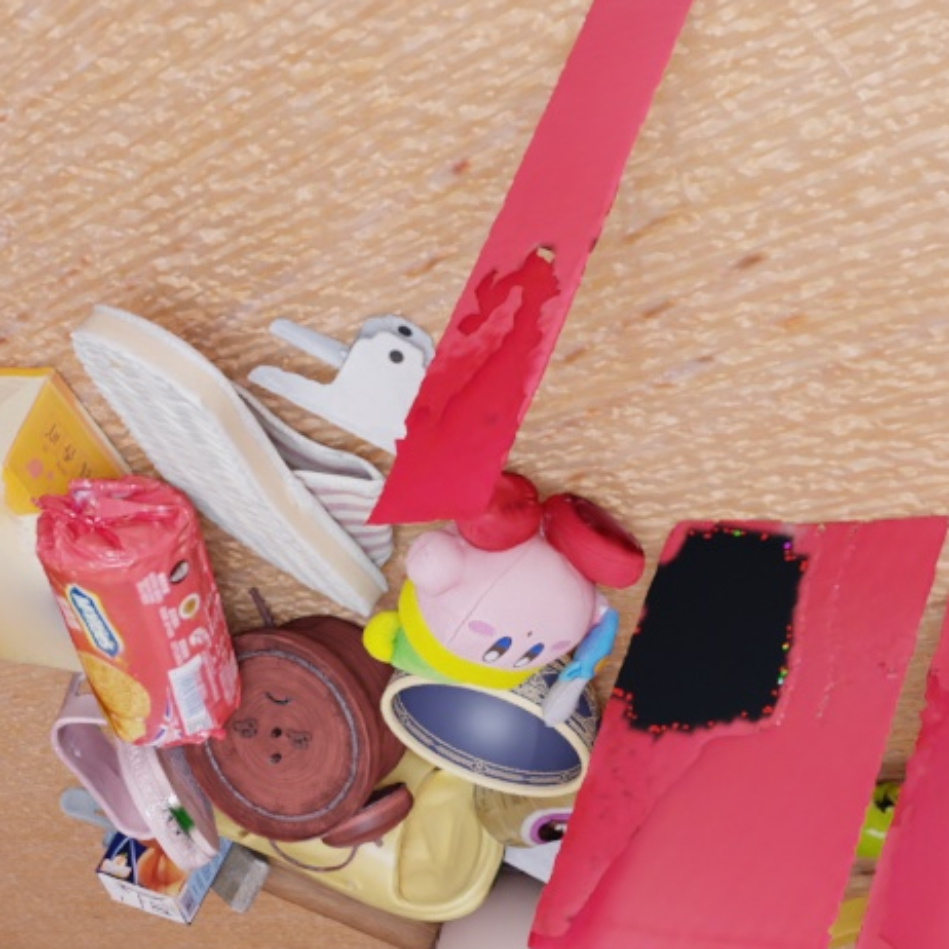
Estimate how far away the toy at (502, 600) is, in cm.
85.1
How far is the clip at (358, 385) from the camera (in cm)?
80.1
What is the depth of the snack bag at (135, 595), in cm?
92.7
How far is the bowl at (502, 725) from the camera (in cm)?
96.9
